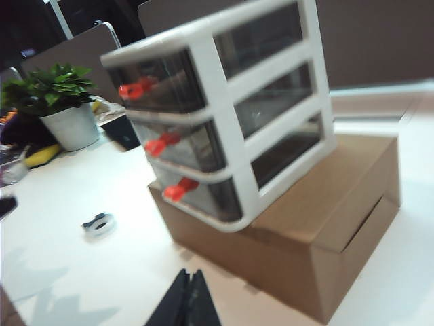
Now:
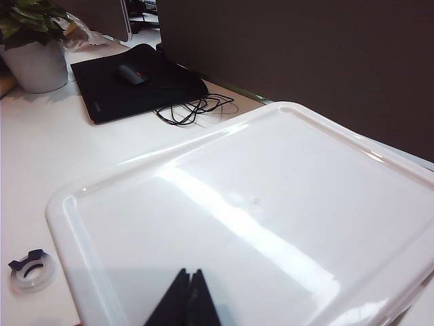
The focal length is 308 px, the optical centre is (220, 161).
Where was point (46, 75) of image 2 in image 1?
[83, 132]
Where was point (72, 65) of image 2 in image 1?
[101, 126]
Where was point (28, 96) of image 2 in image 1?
[70, 154]
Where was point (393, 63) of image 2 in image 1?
[327, 23]
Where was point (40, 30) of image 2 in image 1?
[74, 94]
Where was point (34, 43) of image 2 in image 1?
[71, 108]
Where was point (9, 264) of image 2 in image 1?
[82, 225]
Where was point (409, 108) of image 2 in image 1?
[352, 51]
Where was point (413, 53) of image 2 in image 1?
[336, 10]
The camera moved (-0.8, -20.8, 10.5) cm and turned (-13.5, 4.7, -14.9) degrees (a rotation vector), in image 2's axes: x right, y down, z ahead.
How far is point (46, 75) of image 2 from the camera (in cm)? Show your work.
In image 1: (83, 132)
Lens distortion: small
Corrected for the turn = (83, 132) rotated by (13.5, -4.7, 14.9) degrees = (65, 11)
Parallax in y = 11 − 75 = -64 px
Pixels from centre = 11 − 161 = -150 px
Depth = (focal length × move down − pixels from centre × move ahead) ÷ parallax = (308 × (-20.8) − (-150) × 10.5) ÷ (-64) = (-6406.4 − (-1575)) ÷ (-64) = -4831.4 ÷ (-64) = 75.5 cm
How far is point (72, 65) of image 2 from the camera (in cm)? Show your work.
In image 1: (101, 126)
Lens distortion: small
Corrected for the turn = (101, 126) rotated by (13.5, -4.7, 14.9) degrees = (86, 10)
Parallax in y = 10 − 65 = -55 px
Pixels from centre = 10 − 161 = -151 px
Depth = (focal length × move down − pixels from centre × move ahead) ÷ parallax = (308 × (-20.8) − (-151) × 10.5) ÷ (-55) = (-6406.4 − (-1585.5)) ÷ (-55) = -4820.9 ÷ (-55) = 87.7 cm
